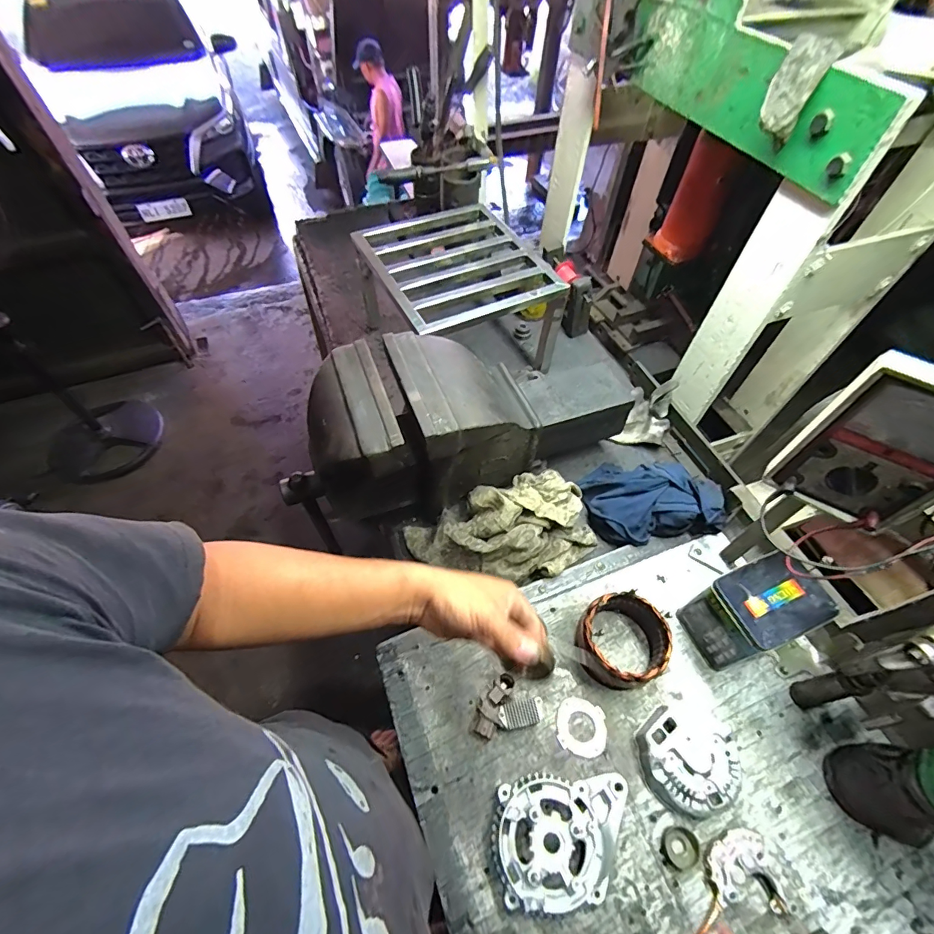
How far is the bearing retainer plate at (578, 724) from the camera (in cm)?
57.3
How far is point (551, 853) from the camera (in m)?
0.472
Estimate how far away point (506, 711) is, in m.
0.567
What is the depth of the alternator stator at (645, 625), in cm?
60.2
